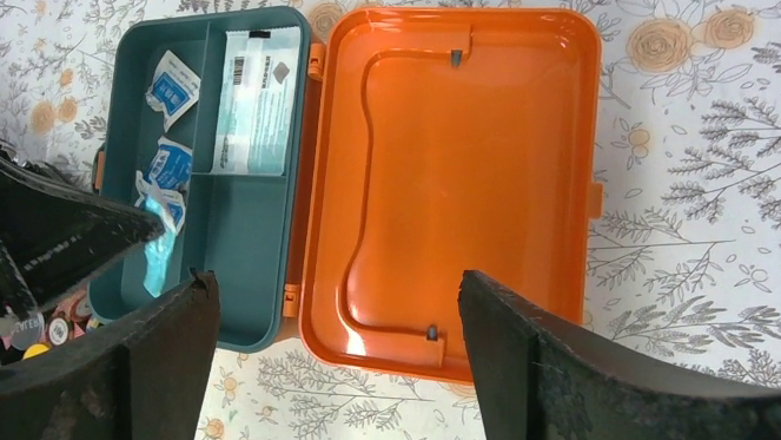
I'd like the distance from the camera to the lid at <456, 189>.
315 millimetres
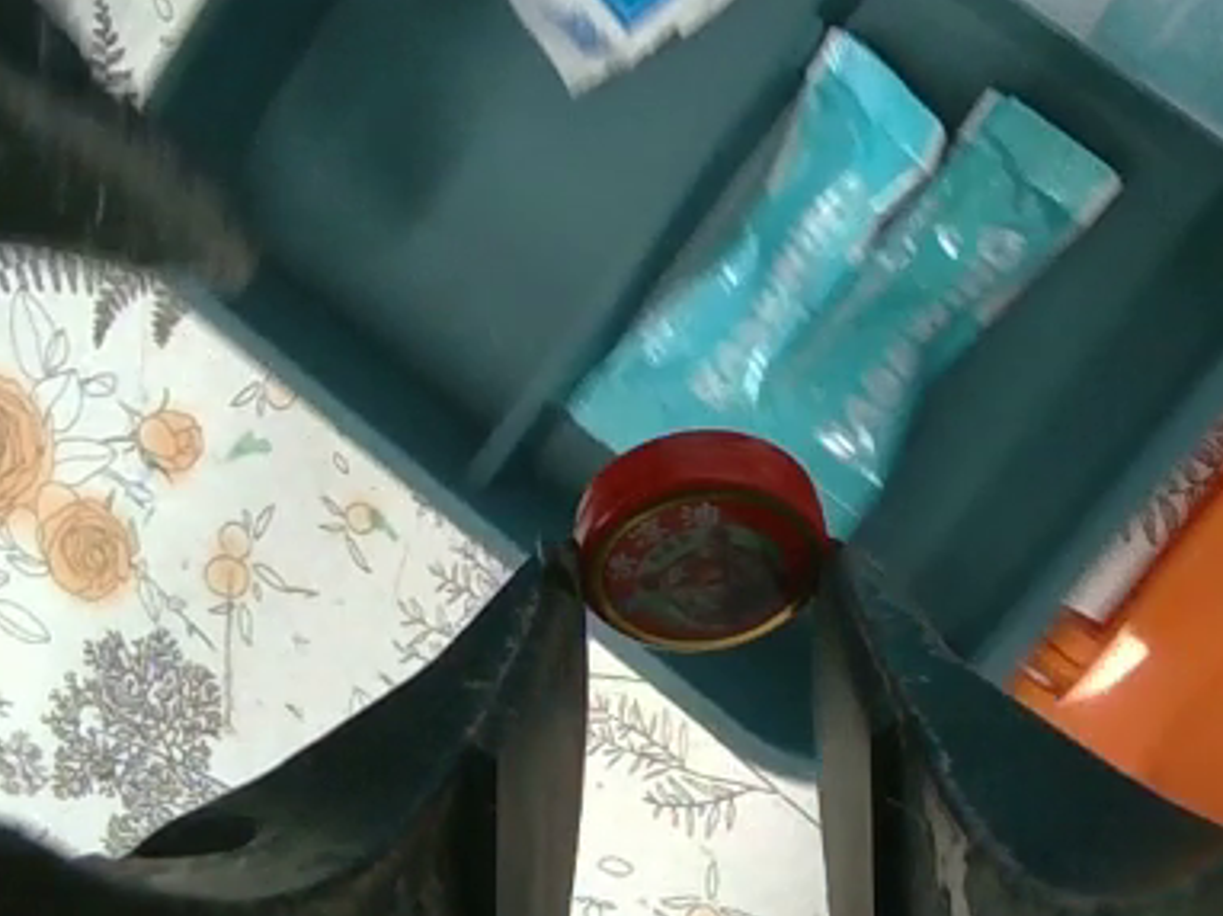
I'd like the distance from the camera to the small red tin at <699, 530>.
135 millimetres
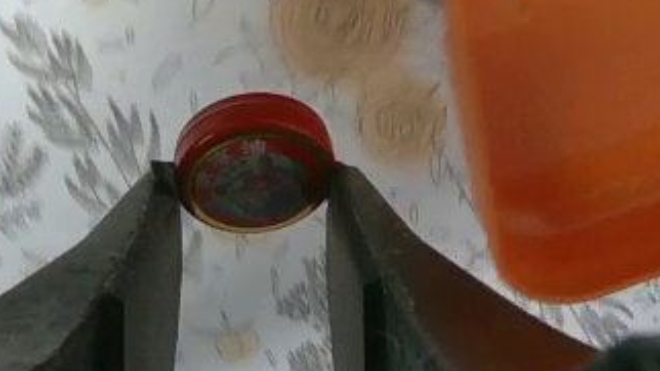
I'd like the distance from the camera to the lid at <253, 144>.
135 millimetres
